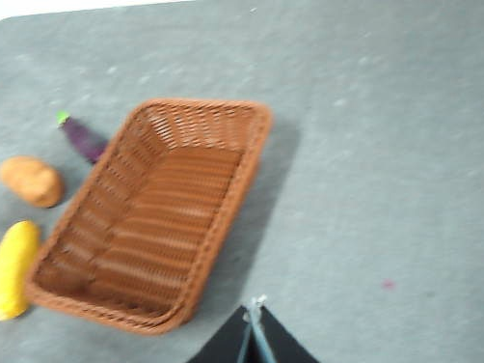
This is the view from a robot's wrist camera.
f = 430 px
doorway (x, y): not in the image
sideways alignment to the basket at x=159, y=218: left: 116 mm
